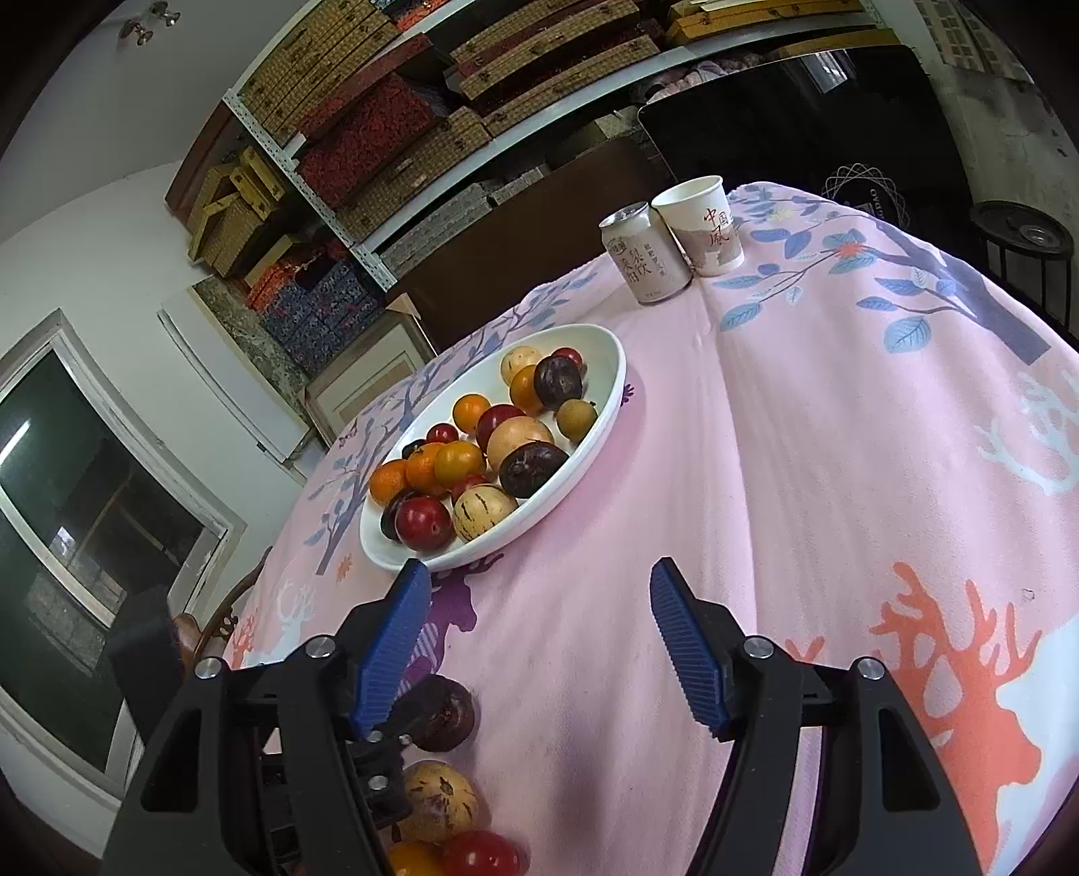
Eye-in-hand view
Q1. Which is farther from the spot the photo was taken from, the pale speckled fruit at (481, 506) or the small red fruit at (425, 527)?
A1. the small red fruit

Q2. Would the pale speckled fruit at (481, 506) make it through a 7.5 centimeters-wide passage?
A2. yes

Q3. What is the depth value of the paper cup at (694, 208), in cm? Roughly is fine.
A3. ~29 centimeters

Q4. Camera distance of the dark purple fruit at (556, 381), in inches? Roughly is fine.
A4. ~12 inches

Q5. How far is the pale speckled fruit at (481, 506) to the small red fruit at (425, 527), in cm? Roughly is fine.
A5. ~6 centimeters

